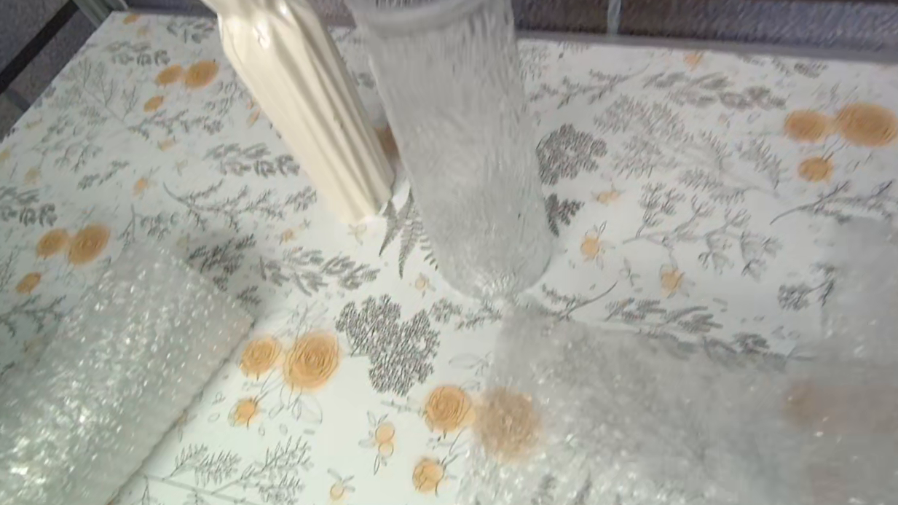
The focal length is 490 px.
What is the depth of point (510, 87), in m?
0.230
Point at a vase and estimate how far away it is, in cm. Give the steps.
Location: (277, 45)
Endpoints: (252, 95), (336, 50)
Apparent span = sqrt((336 - 252)^2 + (95 - 50)^2) = 95 px
Physical span: about 5.8 cm
Depth = focal length * physical span / apparent span = 490 * 5.8 / 95 = 29.9 cm
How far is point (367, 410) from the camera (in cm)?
32.4
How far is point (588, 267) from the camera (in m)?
0.345
